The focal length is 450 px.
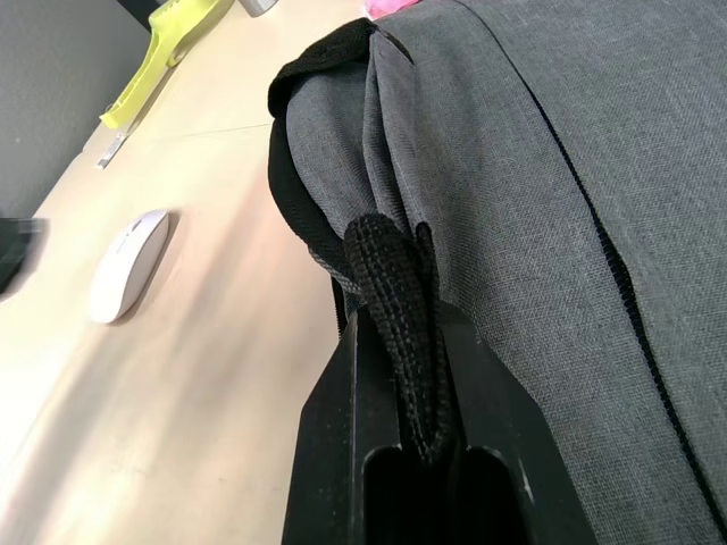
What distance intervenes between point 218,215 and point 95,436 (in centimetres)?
17.3

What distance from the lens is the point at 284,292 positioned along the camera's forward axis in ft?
0.851

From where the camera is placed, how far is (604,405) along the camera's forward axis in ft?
0.298

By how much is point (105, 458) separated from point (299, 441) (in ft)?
0.898

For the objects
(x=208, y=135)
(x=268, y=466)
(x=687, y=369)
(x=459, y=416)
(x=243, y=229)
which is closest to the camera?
(x=459, y=416)

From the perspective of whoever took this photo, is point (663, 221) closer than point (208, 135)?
Yes

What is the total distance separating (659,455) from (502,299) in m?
0.043

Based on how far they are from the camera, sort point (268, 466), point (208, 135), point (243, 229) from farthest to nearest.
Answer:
1. point (208, 135)
2. point (243, 229)
3. point (268, 466)

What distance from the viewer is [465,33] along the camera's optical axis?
0.180 m

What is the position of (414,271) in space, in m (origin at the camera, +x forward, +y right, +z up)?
(0.077, 0.009, 0.000)

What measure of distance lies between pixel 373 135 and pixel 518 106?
51 mm

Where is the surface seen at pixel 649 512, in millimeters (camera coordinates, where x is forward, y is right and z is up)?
(80, 51, -44)

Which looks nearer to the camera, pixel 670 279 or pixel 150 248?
pixel 670 279

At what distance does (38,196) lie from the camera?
66.3 cm

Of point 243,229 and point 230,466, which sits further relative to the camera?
point 243,229

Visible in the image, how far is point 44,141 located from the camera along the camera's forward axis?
65.8cm

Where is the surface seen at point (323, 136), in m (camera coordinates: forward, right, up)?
(0.138, -0.013, 0.042)

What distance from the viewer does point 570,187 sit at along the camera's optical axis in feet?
0.395

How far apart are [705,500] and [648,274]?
0.046m

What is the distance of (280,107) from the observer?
0.527 feet

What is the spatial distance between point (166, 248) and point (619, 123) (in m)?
0.333

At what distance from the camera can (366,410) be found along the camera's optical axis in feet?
0.204

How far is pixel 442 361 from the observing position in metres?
0.068
